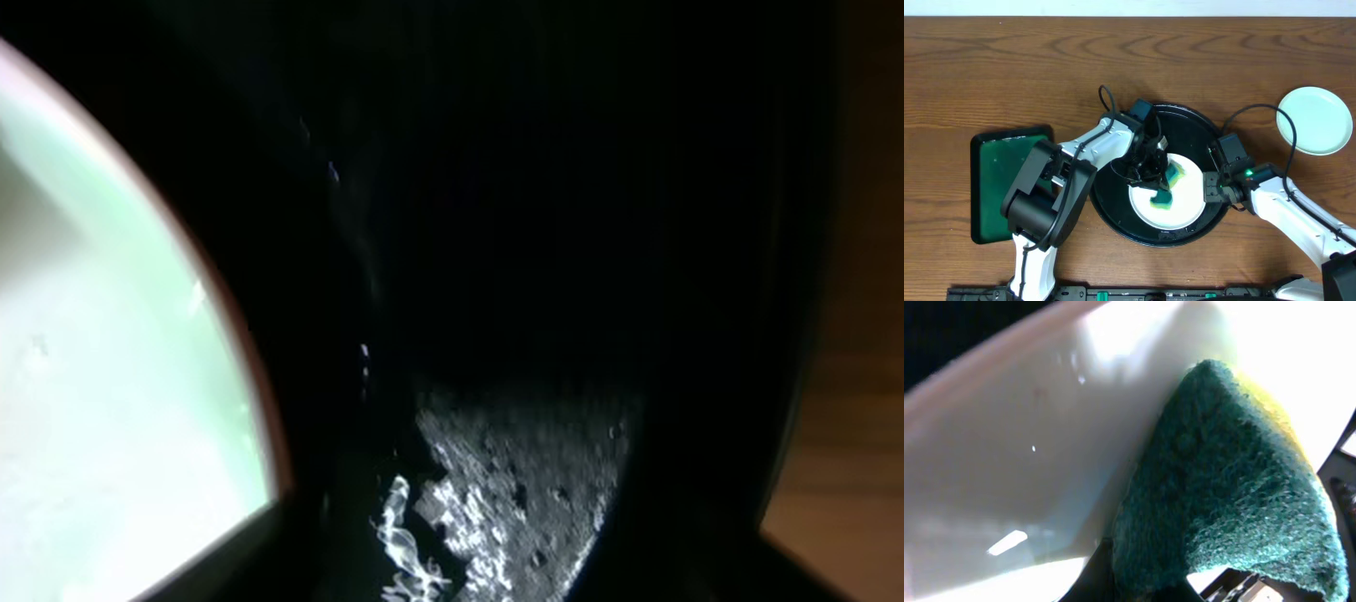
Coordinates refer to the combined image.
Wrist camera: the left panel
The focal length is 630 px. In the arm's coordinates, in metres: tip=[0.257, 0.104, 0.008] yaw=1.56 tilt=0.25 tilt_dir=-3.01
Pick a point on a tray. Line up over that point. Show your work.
Tray: pixel (533, 211)
Going straight down, the gripper lands at: (492, 472)
Offset right in the image ≈ 0.006 m
Offset up in the image ≈ 0.048 m
Image right, in the arm's axes = (cos(yaw), sin(yaw)) = (cos(1.56), sin(1.56)) = (0.011, 1.000)
Image up, in the arm's axes = (-sin(yaw), cos(yaw)) = (-1.000, 0.011)
Move = offset right × image right + offset up × image up = 0.006 × (0.011, 1.000) + 0.048 × (-1.000, 0.011) = (-0.048, 0.007) m
New position = tip + move = (0.257, 0.104) + (-0.048, 0.007) = (0.209, 0.111) m
Distance to move = √((-0.048)² + 0.007²) = 0.049 m
Lined up before the move (within 0.02 m)? 0.049 ≥ 0.02, so no
